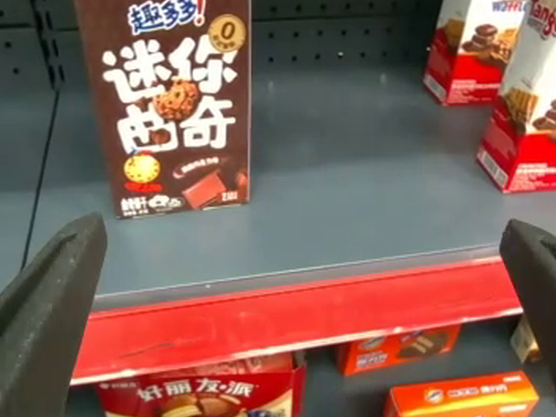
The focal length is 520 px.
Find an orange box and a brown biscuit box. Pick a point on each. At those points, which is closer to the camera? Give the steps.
Orange box: at (447, 414), depth ~ 51.5 cm
Brown biscuit box: at (163, 13), depth ~ 23.8 cm
Compare the depths: 23.8 < 51.5
Closer: brown biscuit box
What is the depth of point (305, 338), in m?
0.27
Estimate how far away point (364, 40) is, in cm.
45.6
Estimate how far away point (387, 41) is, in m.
0.46
